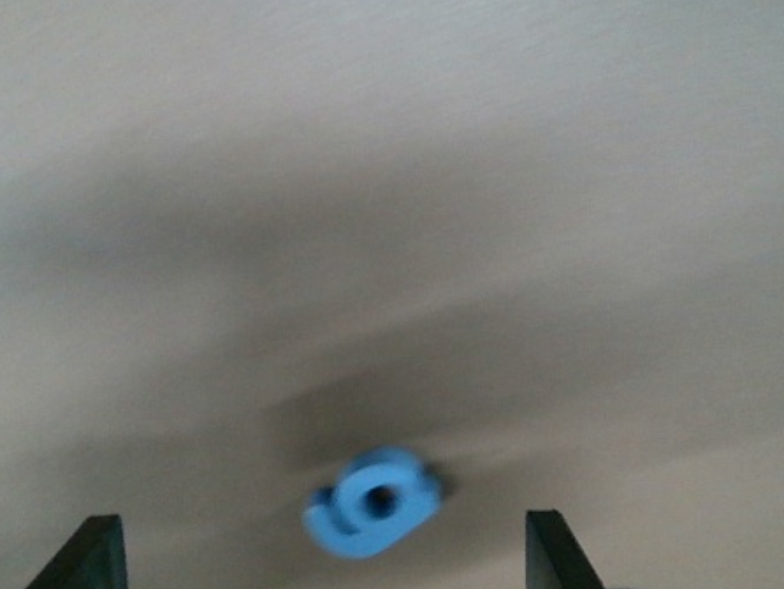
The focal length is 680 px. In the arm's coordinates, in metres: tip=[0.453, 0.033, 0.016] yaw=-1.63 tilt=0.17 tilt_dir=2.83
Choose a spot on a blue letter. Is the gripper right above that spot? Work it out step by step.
Blue letter: at (371, 501)
Where the gripper would land: (333, 474)
Error right in the image ≈ 0.011 m
Error up in the image ≈ -0.008 m
Image right, in the arm's axes = (cos(yaw), sin(yaw)) = (cos(-1.63), sin(-1.63)) = (-0.059, -0.998)
Image up, in the arm's axes = (-sin(yaw), cos(yaw)) = (0.998, -0.059)
Move = error right · image right + error up · image up = 0.011 · (-0.059, -0.998) + (-0.008) · (0.998, -0.059) = (-0.009, -0.011) m
New position = tip + move = (0.453, 0.033) + (-0.009, -0.011) = (0.444, 0.022) m
Distance to move = √((-0.009)² + (-0.011)²) = 0.014 m
Lined up (within 0.02 m)? 0.014 < 0.02, so yes
